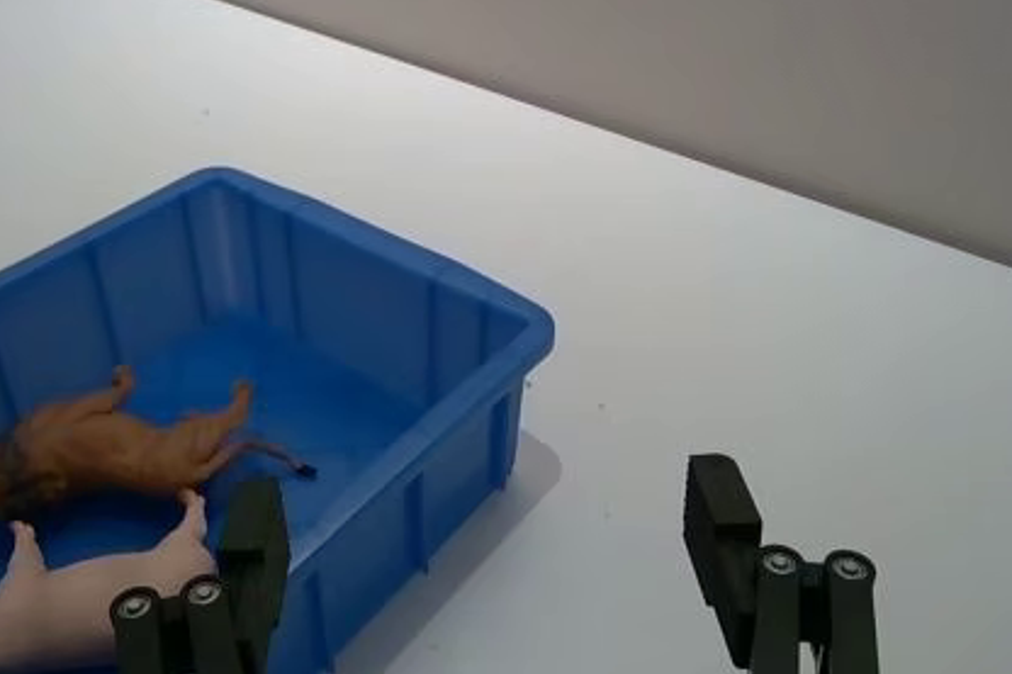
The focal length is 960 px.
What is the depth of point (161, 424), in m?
0.38
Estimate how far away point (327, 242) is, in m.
0.38
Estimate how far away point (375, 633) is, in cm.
31.4
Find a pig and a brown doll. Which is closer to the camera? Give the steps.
Pig: at (47, 609), depth ≈ 27.9 cm
Brown doll: at (110, 448), depth ≈ 33.1 cm
Comparison: 27.9 < 33.1
Answer: pig
